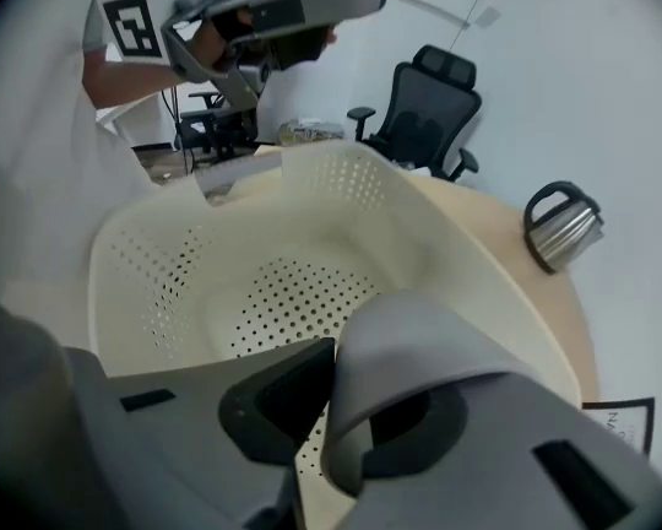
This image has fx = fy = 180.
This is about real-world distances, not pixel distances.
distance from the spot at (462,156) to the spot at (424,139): 0.29 m
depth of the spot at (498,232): 0.38 m
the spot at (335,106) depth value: 1.11 m
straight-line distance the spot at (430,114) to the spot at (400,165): 0.33 m
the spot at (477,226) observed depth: 0.37 m
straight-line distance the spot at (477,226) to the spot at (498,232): 0.09 m
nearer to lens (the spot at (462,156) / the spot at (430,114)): the spot at (462,156)
